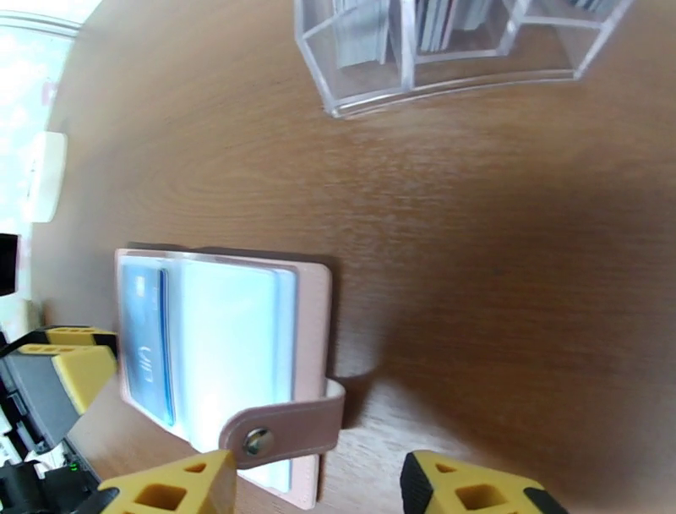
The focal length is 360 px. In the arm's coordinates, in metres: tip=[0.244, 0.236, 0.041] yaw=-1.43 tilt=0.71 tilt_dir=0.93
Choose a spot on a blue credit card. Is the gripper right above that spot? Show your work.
Blue credit card: at (144, 282)
Going straight down, the gripper lands at: (388, 417)
Offset right in the image ≈ -0.138 m
Offset up in the image ≈ 0.049 m
Image right, in the arm's axes = (cos(yaw), sin(yaw)) = (cos(-1.43), sin(-1.43)) = (0.140, -0.990)
Image up, in the arm's axes = (-sin(yaw), cos(yaw)) = (0.990, 0.140)
Move = offset right × image right + offset up × image up = -0.138 × (0.140, -0.990) + 0.049 × (0.990, 0.140) = (0.029, 0.143) m
Target = tip + move = (0.244, 0.236) + (0.029, 0.143) = (0.273, 0.379) m
Distance to move = √(0.029² + 0.143²) = 0.146 m
Lined up (within 0.02 m)? 0.146 ≥ 0.02, so no
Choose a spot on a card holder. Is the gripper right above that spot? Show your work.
Card holder: at (228, 330)
Going straight down, the gripper lands at: (388, 417)
Offset right in the image ≈ -0.072 m
Offset up in the image ≈ 0.027 m
Image right, in the arm's axes = (cos(yaw), sin(yaw)) = (cos(-1.43), sin(-1.43)) = (0.140, -0.990)
Image up, in the arm's axes = (-sin(yaw), cos(yaw)) = (0.990, 0.140)
Move = offset right × image right + offset up × image up = -0.072 × (0.140, -0.990) + 0.027 × (0.990, 0.140) = (0.017, 0.075) m
Target = tip + move = (0.244, 0.236) + (0.017, 0.075) = (0.261, 0.311) m
Distance to move = √(0.017² + 0.075²) = 0.077 m
Lined up (within 0.02 m)? 0.077 ≥ 0.02, so no
